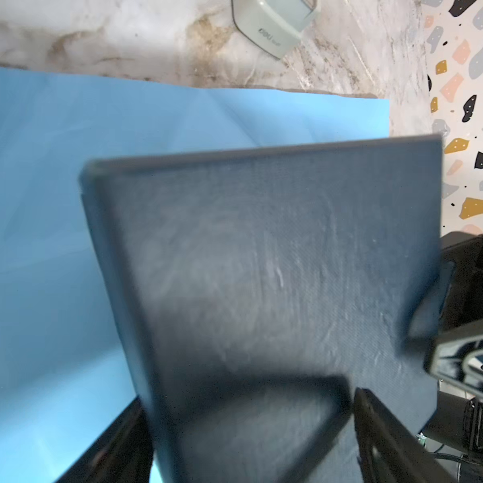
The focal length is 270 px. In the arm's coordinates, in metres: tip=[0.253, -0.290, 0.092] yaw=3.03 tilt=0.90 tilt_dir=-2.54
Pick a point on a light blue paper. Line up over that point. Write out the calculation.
Light blue paper: at (4, 384)
Spot straight below the gripper: (256, 412)
Error right in the image ≈ -0.062 m
Error up in the image ≈ 0.004 m
Image right, in the arm's axes = (cos(yaw), sin(yaw)) = (cos(3.03), sin(3.03)) = (-0.994, 0.111)
Image up, in the arm's axes = (-sin(yaw), cos(yaw)) = (-0.111, -0.994)
Move = error right × image right + error up × image up = -0.062 × (-0.994, 0.111) + 0.004 × (-0.111, -0.994) = (0.061, -0.011) m
Goal = tip + move = (0.253, -0.290) + (0.061, -0.011) = (0.314, -0.301) m
Distance to move = √(0.061² + (-0.011)²) = 0.062 m
Lined up before the move (within 0.02 m)? 0.062 ≥ 0.02, so no
